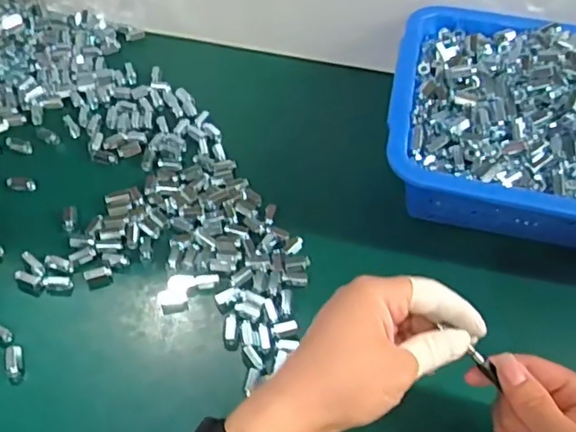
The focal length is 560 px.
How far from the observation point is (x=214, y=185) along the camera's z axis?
530mm

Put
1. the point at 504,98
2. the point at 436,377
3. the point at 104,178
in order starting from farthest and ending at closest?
the point at 104,178
the point at 504,98
the point at 436,377

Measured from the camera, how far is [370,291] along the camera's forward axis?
1.124ft

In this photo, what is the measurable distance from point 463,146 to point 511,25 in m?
0.178

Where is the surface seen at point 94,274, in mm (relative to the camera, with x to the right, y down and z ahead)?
(-164, 50, 475)

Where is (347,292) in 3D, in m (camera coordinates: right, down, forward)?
(0.037, 0.048, 0.350)

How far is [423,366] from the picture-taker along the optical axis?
0.338 meters

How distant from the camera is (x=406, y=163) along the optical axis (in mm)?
439

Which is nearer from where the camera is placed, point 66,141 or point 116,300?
point 116,300

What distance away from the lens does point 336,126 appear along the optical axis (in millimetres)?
616

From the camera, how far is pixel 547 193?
1.401 feet

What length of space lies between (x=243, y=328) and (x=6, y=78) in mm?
389

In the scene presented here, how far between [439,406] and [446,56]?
30.8 cm

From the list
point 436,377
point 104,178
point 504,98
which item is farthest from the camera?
point 104,178

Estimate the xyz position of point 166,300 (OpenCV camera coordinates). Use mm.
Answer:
(-101, 71, 468)

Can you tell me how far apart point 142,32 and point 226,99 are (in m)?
0.143

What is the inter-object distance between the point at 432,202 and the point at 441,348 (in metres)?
0.168

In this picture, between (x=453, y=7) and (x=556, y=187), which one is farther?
(x=453, y=7)

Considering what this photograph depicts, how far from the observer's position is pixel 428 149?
0.459 metres

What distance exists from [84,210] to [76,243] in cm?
3.5

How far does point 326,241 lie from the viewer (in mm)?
510

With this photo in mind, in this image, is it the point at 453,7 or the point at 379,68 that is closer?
the point at 453,7

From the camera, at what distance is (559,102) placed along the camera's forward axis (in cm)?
47.4
